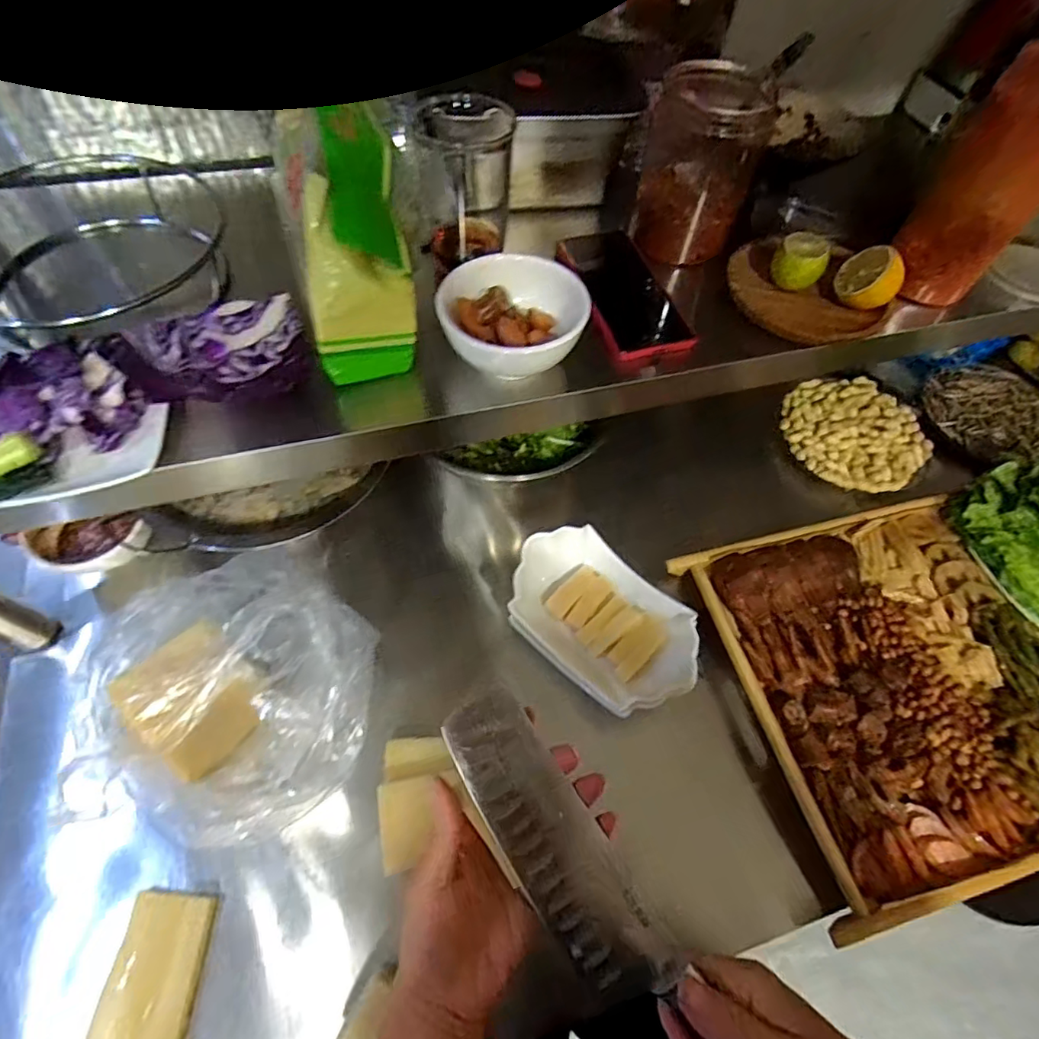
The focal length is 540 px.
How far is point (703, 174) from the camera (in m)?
0.46
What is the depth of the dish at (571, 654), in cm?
51.2
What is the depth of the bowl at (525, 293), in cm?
42.8
